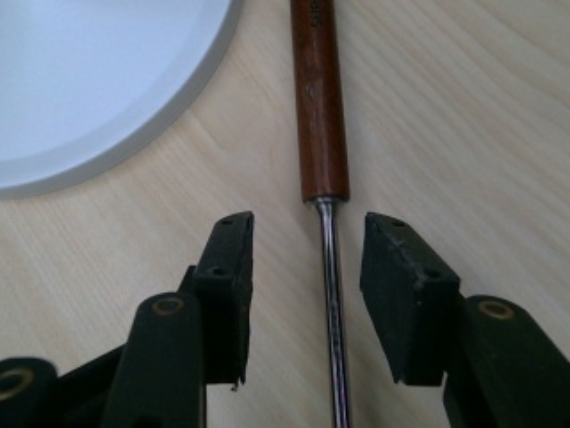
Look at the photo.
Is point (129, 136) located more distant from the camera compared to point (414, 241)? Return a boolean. True
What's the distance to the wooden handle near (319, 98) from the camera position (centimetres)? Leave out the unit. 14.3
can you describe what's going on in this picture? a black two-fingered gripper is open above a light wood-grain surface, with a tool lying between its fingers. the tool has a brown handle and a thin shiny metal shaft. part of a pale round plate-like object shows in the top left corner.
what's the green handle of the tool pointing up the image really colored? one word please brown
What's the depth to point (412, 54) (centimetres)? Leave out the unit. 16.2
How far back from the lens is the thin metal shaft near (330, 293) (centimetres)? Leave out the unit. 13.5
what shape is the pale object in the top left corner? round, with a curved rim
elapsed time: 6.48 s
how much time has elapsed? 6.48 s
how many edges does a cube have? a cube has 12 edges.
